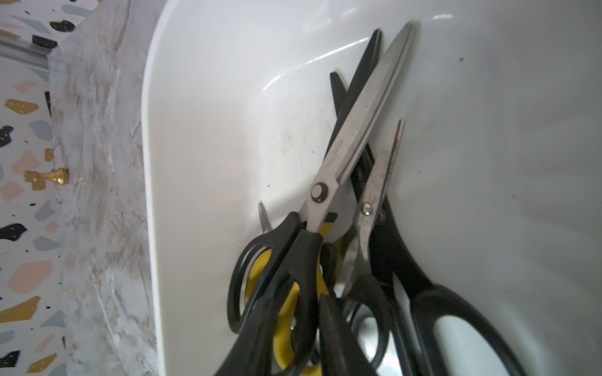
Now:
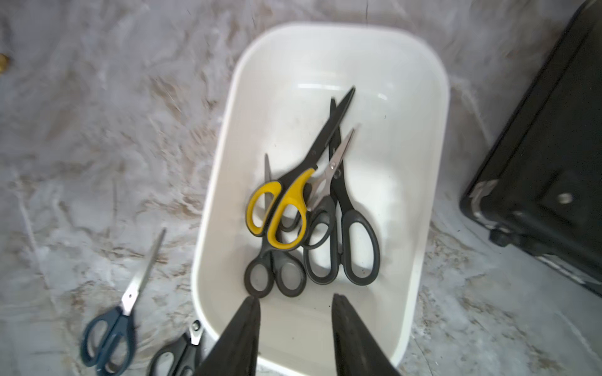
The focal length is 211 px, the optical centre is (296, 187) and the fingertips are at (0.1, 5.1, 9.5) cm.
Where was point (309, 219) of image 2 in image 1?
[342, 312]
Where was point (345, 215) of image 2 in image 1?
[417, 302]
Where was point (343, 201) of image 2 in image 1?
[405, 272]
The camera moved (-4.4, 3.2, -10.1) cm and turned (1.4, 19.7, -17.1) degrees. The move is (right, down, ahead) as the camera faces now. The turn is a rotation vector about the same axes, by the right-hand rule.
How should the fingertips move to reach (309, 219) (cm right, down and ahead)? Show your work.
Match in image 1: (342, 312)
Lens distortion: small
With the camera's turn undone = (342, 312) rotated by (-1.4, -19.7, 17.1) degrees = (229, 318)
Disparity in y = 318 - 219 = 99 px
Pixels from centre = 318 - 187 = 131 px
Depth = (focal length * move down - pixels from centre * move ahead) / disparity = (211 * 3.2 - 131 * (-10.1)) / 99 = (675.2 - (-1323.1)) / 99 = 1998.3 / 99 = 20.2 cm
Right of the camera: about 1.3 cm
Down from the camera: about 2.9 cm
Offset = (right, down, depth) - fingertips = (1.3, 2.9, 20.2) - (0.1, 5.1, 9.5) = (1.2, -2.2, 10.7) cm
Between the fingers? no
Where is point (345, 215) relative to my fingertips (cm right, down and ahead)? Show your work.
Match in image 1: (417, 302)
Lens distortion: small
With the camera's turn undone = (417, 302) rotated by (-1.4, -19.7, 17.1) degrees = (301, 315)
Disparity in y = 315 - 215 = 100 px
Pixels from centre = 315 - 187 = 128 px
Depth = (focal length * move down - pixels from centre * move ahead) / disparity = (211 * 3.2 - 128 * (-10.1)) / 100 = (675.2 - (-1292.8)) / 100 = 1968 / 100 = 19.7 cm
Right of the camera = (x - centre x) * depth / focal length = (345 - 296) * 19.7 / 211 = 4.6 cm
Down from the camera = (y - centre y) * depth / focal length = (215 - 187) * 19.7 / 211 = 2.6 cm
Offset = (right, down, depth) - fingertips = (4.6, 2.6, 19.7) - (0.1, 5.1, 9.5) = (4.5, -2.5, 10.2) cm
Between the fingers? no
